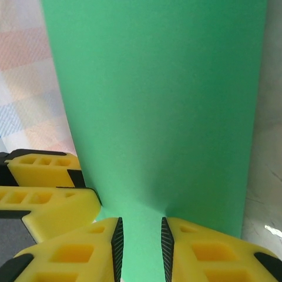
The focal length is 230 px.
What's the horizontal offset of the paper near (158, 100) from the tool tip in this view? Answer in cm. Roughly 0.6 centimetres to the right for the paper near (158, 100).
Is moving up or moving down in the wrist cam view what aims the gripper at the paper near (158, 100)? Up in the wrist-cam view.
In the approach direction, what's the distance between the fingertips and the paper near (158, 100)? Answer in cm. Approx. 1.2 centimetres.
